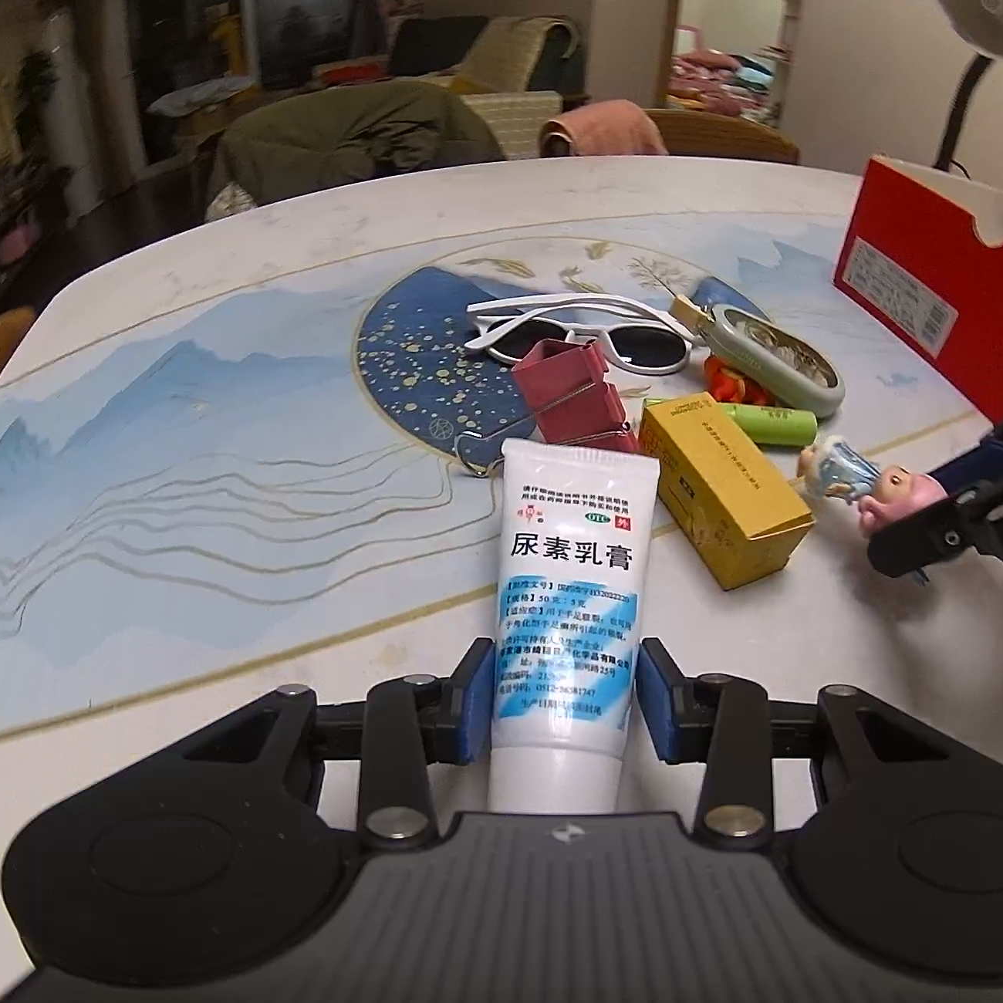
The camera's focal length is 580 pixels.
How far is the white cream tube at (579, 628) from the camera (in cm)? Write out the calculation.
Actual size ≈ 3.7 cm
Opposite edges: (497, 624), (640, 631)
Apparent size = √((640 - 497)² + (631 - 624)²) = 143 px
Distance = focal length · actual size / apparent size = 580 · 3.7 / 143 = 15.0 cm
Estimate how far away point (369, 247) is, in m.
0.377
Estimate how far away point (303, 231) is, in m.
0.401
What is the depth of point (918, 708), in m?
0.176
